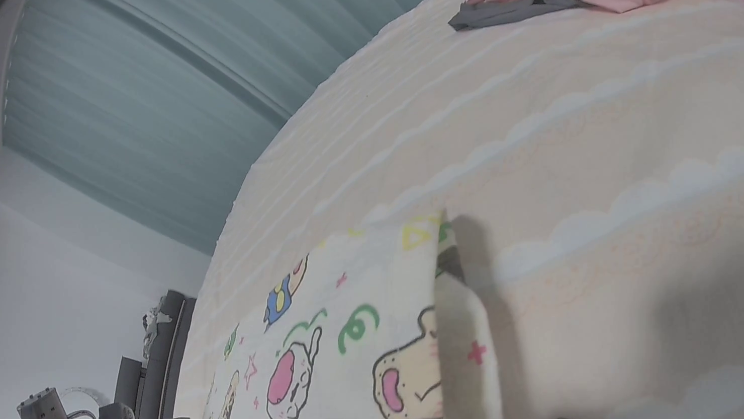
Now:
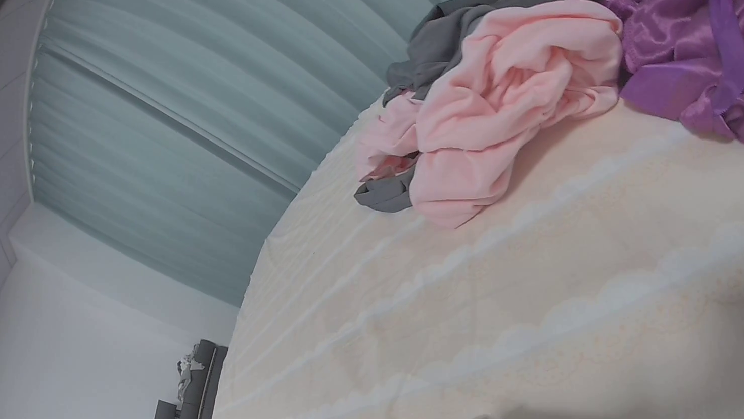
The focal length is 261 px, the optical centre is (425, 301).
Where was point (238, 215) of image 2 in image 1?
[224, 148]
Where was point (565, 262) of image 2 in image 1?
out of view
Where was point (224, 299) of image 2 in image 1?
[199, 248]
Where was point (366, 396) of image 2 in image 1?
[587, 92]
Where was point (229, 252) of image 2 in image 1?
[209, 192]
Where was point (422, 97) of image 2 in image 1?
out of view
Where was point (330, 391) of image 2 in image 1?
[490, 126]
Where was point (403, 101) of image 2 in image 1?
out of view
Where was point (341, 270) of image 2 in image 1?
[444, 70]
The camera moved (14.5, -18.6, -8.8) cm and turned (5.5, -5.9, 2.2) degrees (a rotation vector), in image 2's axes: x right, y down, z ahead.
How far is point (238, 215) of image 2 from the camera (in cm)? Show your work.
Match in image 1: (224, 148)
Lens distortion: too large to triangulate
Depth by eye ≈ 150.3 cm
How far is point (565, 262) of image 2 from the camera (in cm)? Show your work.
Match in image 1: out of view, so can't triangulate
Depth by eye ≈ 12.7 cm
